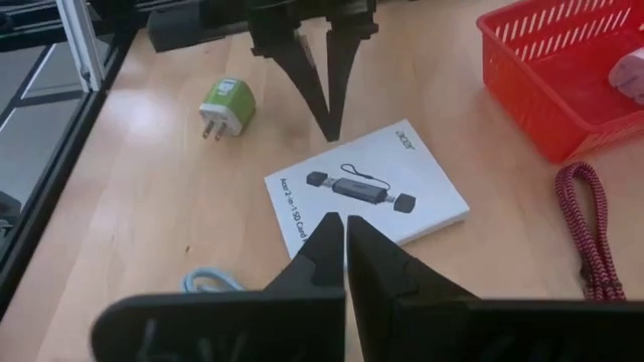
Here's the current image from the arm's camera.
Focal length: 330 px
If you sort the green plug near 225,106 and the card near 367,196 by negative x ascending, which is at index 0, the card near 367,196 or the green plug near 225,106?
Answer: the card
To start with the rightmost of the two items in the image, which should the arm pick up, the card near 367,196 or the green plug near 225,106?
Answer: the card
